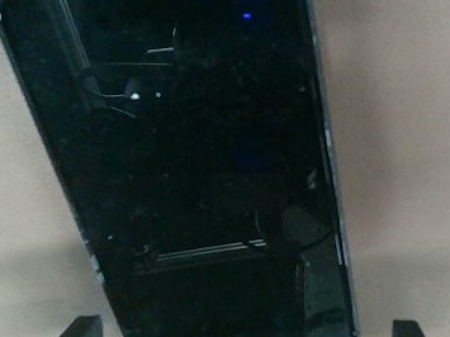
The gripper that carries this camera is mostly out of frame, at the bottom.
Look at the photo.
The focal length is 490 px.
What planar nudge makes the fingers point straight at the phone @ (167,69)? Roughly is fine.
2 cm left and 8 cm up, then it's aligned.
